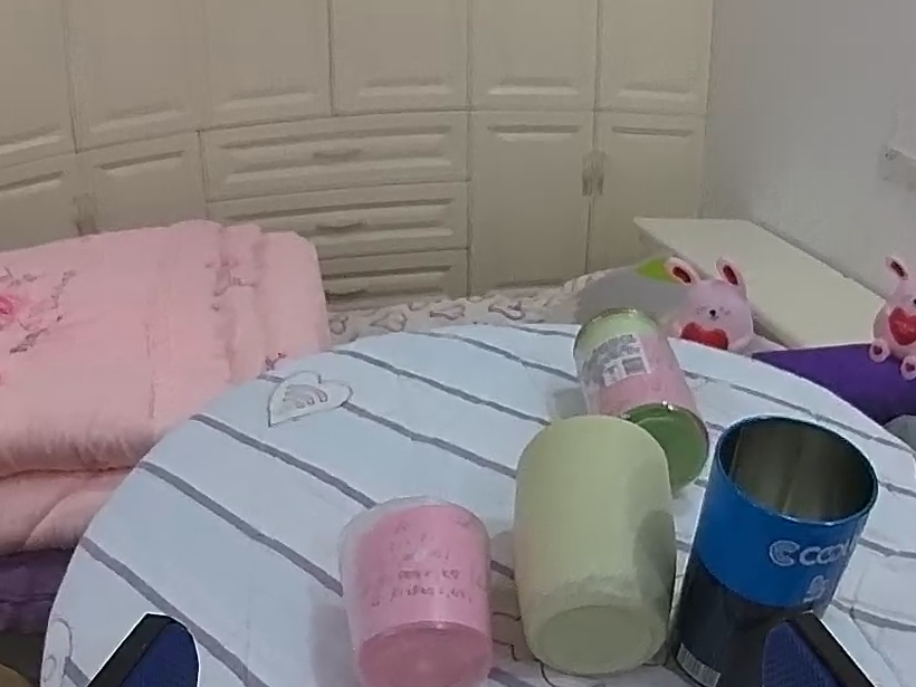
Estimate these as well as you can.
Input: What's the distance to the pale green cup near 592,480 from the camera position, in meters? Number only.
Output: 0.300
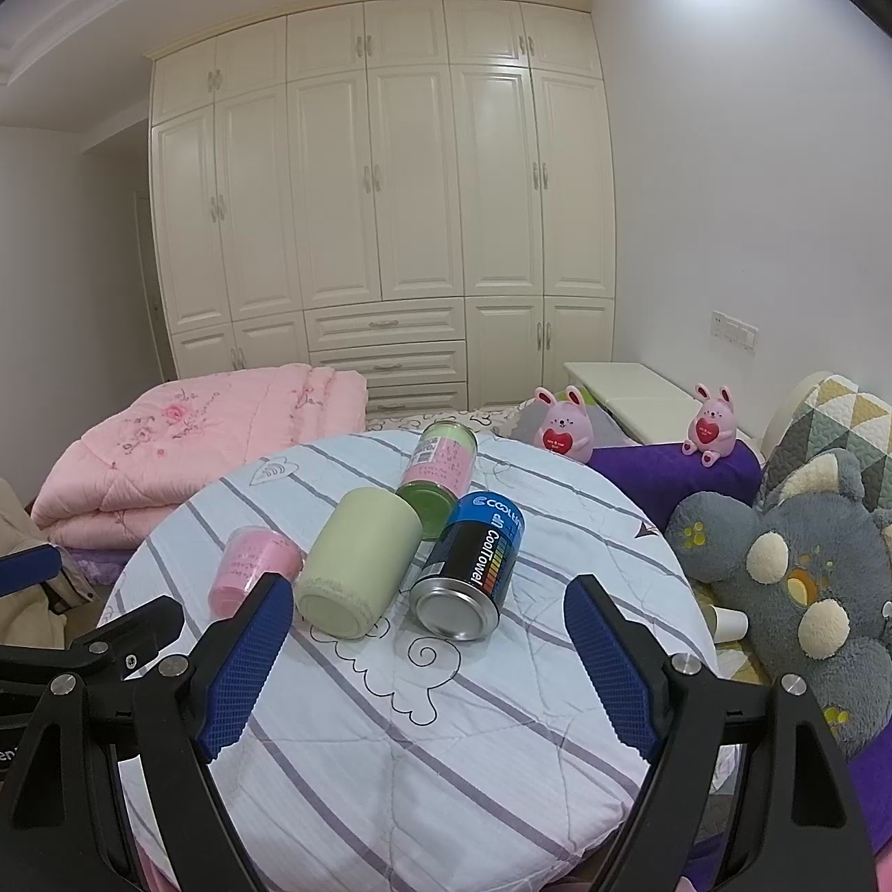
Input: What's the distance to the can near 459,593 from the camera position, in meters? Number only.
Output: 0.268
